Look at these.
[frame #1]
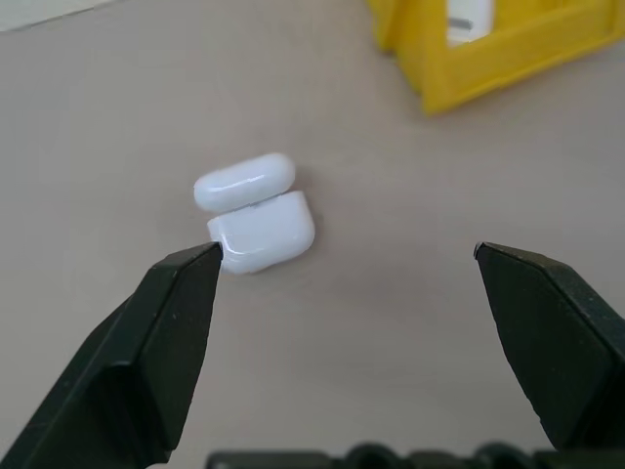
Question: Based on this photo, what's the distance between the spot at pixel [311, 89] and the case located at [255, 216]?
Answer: 78 millimeters.

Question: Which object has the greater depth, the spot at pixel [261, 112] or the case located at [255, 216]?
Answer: The spot at pixel [261, 112].

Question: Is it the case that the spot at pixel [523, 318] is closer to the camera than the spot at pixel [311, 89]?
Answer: Yep.

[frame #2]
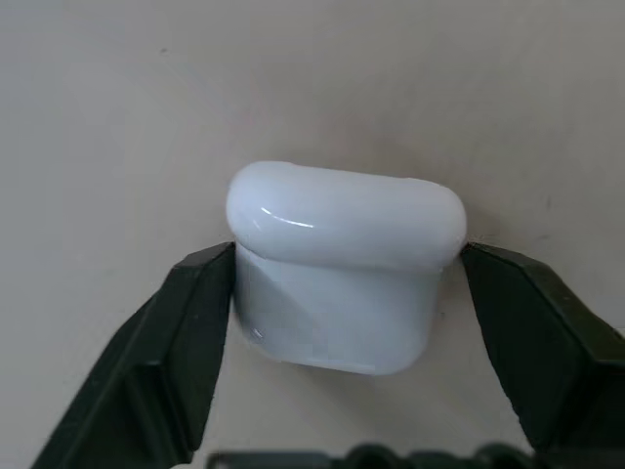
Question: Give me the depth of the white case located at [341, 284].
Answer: 87 millimeters.

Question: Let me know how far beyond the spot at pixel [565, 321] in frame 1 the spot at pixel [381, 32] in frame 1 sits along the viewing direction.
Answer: 126 millimeters.

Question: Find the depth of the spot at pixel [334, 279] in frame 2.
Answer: 87 millimeters.

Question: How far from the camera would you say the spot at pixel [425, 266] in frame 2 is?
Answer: 81 millimeters.

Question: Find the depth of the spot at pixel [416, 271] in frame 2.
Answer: 83 millimeters.

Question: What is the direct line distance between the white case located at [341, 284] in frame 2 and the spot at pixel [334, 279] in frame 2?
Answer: 2 millimeters.

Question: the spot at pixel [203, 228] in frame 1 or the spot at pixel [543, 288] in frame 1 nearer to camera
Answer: The spot at pixel [543, 288] in frame 1.

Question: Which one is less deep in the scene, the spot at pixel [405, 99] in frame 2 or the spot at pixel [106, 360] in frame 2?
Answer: The spot at pixel [106, 360] in frame 2.

